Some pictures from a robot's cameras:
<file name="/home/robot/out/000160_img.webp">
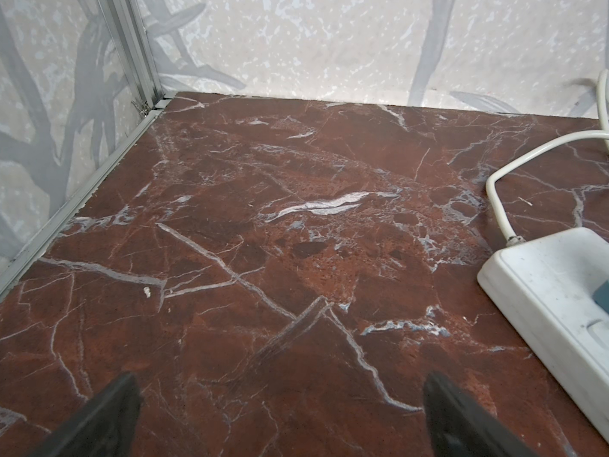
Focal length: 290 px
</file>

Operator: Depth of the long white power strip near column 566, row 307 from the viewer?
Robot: ~17.8 centimeters
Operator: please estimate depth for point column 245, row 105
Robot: ~37.5 centimeters
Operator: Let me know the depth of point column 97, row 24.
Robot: ~33.5 centimeters
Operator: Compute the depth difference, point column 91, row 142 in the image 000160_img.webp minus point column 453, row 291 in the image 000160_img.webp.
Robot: ~13.2 centimeters
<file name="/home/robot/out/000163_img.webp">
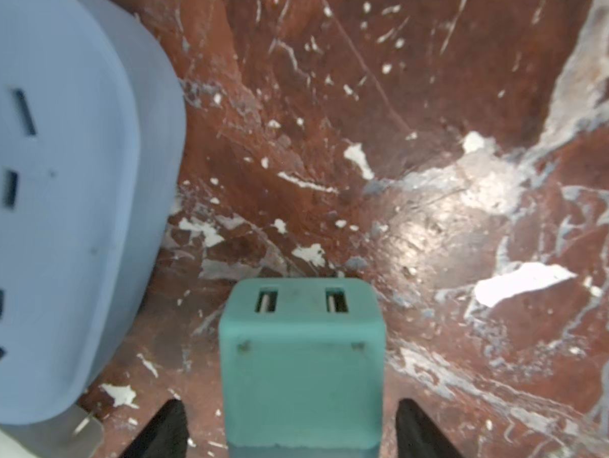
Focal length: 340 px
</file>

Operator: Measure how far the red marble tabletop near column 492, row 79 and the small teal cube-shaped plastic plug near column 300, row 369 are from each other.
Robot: ~8.1 centimeters
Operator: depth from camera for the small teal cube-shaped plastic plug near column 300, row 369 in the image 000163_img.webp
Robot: ~8.2 centimeters
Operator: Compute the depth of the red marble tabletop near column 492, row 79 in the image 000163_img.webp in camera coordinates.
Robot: ~8.5 centimeters
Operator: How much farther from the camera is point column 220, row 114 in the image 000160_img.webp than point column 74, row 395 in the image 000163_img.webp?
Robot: 27.9 centimeters
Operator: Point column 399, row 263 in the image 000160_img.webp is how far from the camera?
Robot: ~22.6 centimeters
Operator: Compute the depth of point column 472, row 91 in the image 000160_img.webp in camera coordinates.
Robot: ~40.3 centimeters
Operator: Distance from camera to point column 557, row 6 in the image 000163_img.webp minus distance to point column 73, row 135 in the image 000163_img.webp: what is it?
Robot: ~2.0 centimeters
